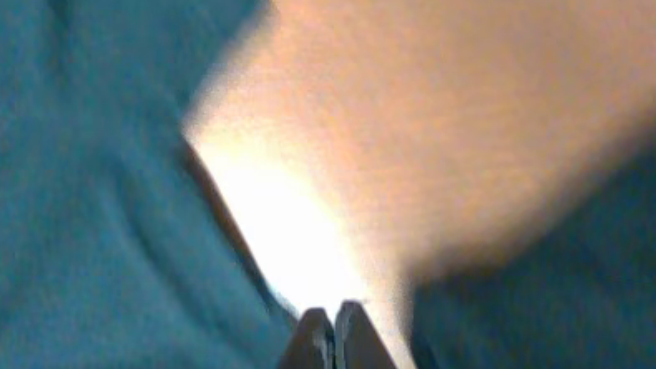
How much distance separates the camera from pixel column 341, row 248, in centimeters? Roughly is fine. 27
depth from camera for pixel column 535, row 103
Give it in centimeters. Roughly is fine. 26
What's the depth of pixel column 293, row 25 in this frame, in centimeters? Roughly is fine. 25
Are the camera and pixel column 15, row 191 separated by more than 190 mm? Yes.
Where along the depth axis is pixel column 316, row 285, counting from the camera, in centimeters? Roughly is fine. 27
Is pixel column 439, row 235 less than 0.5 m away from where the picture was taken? Yes.
